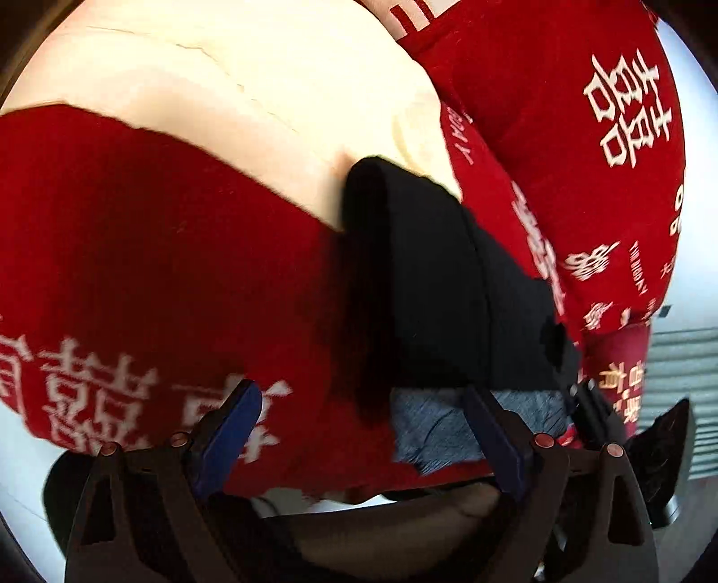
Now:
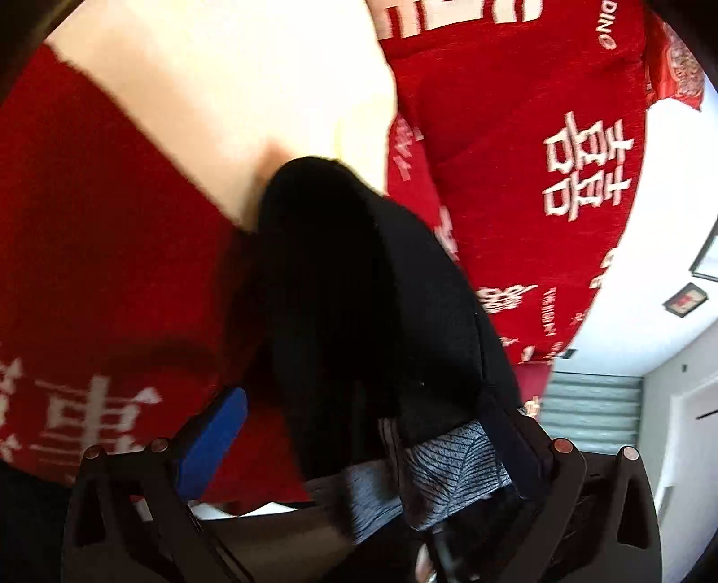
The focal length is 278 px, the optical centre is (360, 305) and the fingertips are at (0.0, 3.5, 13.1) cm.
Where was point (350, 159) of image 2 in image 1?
[416, 155]
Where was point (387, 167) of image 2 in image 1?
[450, 155]
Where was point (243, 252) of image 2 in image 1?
[340, 250]
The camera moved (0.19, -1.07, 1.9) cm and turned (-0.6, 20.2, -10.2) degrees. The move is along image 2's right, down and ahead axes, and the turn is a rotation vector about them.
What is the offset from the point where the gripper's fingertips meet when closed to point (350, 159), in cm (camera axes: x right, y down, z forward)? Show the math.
Match in image 1: (416, 155)
Lens distortion: too large to triangulate
Depth by eye ≈ 20.1 cm
Right of the camera ≈ -0.8 cm
Down from the camera ≈ -11.7 cm
From the fingertips = (right, down, depth) - fingertips = (-0.8, -11.7, 20.1) - (0.0, 3.5, 13.1) = (-0.8, -15.2, 7.0) cm
If I closed now, would that point be between the fingertips? no
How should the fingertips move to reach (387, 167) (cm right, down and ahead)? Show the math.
Match in image 1: (450, 155)
Lens distortion: too large to triangulate
Depth by eye ≈ 26.8 cm
Right of the camera ≈ 2.9 cm
Down from the camera ≈ -14.6 cm
From the fingertips = (right, down, depth) - fingertips = (2.9, -14.6, 26.8) - (0.0, 3.5, 13.1) = (2.9, -18.1, 13.7) cm
If I closed now, would that point be between the fingertips? no
